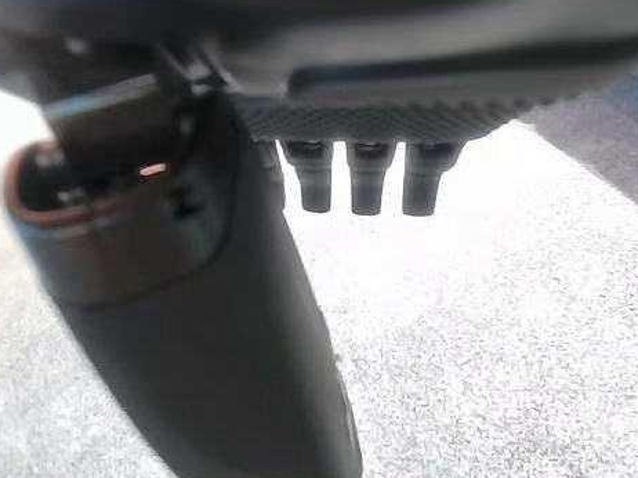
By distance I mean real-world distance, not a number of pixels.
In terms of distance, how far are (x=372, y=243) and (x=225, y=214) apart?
1.721 ft

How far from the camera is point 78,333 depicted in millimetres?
64

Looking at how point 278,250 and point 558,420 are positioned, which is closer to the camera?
point 278,250

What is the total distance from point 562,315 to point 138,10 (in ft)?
1.698

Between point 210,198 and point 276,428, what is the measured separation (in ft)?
0.152

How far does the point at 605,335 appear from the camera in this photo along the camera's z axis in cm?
43.4

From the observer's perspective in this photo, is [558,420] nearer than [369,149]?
No

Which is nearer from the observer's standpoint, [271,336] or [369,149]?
[271,336]

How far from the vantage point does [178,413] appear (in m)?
0.072

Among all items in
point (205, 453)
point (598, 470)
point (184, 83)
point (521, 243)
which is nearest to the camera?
point (184, 83)

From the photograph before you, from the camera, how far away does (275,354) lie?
2.90 inches

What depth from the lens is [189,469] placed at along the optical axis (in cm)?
7.9

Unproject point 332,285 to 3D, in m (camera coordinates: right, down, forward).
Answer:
(0.019, 0.063, 0.562)

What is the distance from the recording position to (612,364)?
16.49 inches

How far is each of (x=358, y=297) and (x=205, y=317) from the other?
1.592 ft

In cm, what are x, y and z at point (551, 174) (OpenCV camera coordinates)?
(32.4, -8.9, 56.3)

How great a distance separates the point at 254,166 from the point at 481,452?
451 mm

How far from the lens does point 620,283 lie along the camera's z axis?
45.8 centimetres

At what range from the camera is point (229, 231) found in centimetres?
6.3

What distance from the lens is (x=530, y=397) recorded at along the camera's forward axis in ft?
1.394

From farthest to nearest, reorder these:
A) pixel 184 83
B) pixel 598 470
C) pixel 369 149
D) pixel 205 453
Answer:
pixel 598 470 > pixel 369 149 > pixel 205 453 > pixel 184 83

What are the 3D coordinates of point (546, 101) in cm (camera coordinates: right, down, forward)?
(3.3, -2.0, 5.9)

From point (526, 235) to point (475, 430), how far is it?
0.250 m
